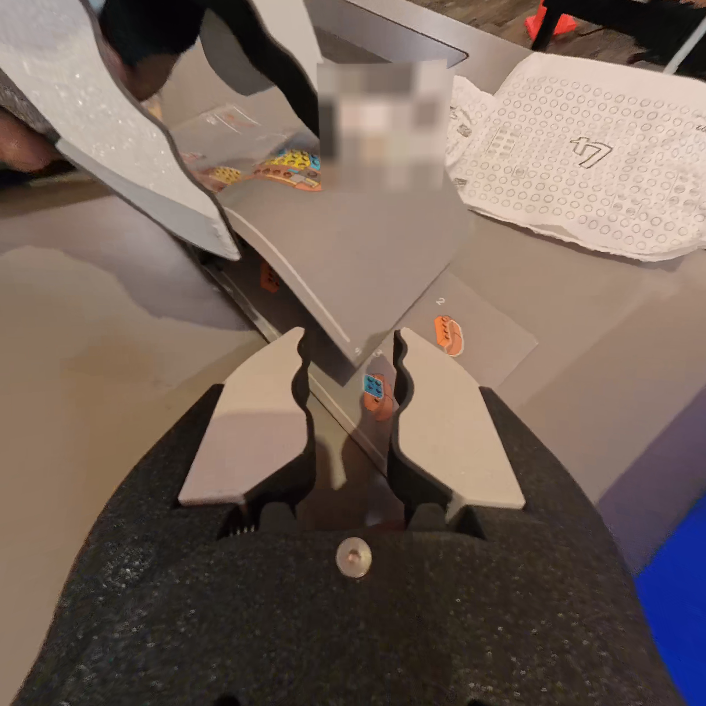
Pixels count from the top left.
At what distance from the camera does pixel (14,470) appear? Roughly 15.1 cm.
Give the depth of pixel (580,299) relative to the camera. Looks like 20.1 cm.
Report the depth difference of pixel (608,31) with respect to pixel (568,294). Approximately 209.5 cm.
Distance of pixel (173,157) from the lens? It's roughly 9.4 cm from the lens.
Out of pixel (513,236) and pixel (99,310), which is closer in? I'd say pixel (99,310).
